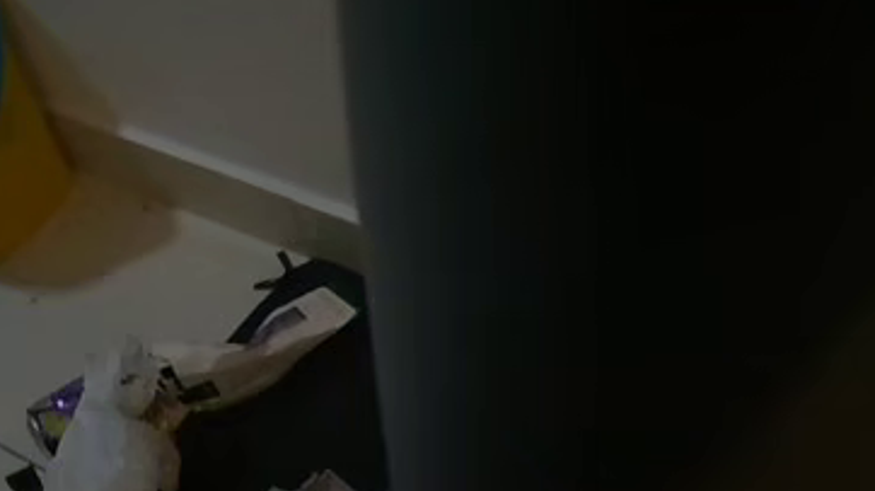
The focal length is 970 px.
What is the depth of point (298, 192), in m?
0.75
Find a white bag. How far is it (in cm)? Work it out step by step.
Pixel: (112, 477)
Edges: (48, 466), (178, 484)
Apparent size = sqrt((178 - 48)^2 + (484 - 466)^2) = 131 px
Actual size ≈ 8.8 cm
Distance = focal length * actual size / apparent size = 970 * 8.8 / 131 = 65.2 cm
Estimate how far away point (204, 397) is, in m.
0.70
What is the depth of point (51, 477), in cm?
59.8
